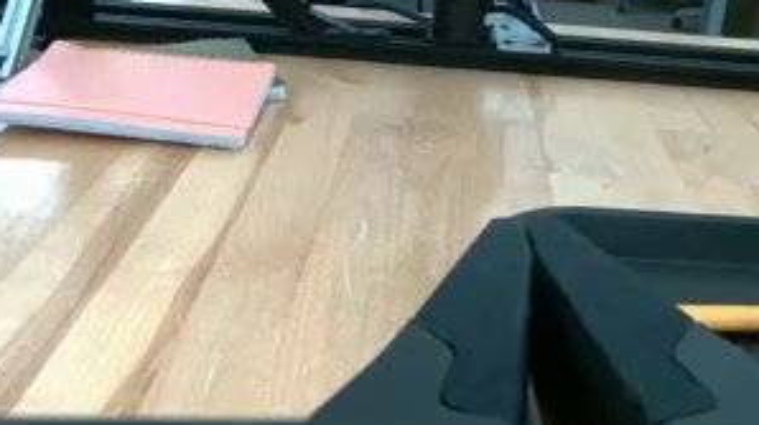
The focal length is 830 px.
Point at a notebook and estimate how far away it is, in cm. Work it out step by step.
Position in the image: (98, 90)
Edge pixels: (11, 79), (260, 107)
Apparent span = sqrt((260 - 11)**2 + (107 - 79)**2) = 251 px
Physical span ~ 18.0 cm
Distance = focal length * physical span / apparent span = 830 * 18.0 / 251 = 59.5 cm
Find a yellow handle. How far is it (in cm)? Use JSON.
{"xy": [737, 316], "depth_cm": 38.9}
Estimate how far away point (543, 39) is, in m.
0.78
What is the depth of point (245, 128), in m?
0.56
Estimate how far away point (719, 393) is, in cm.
6.2
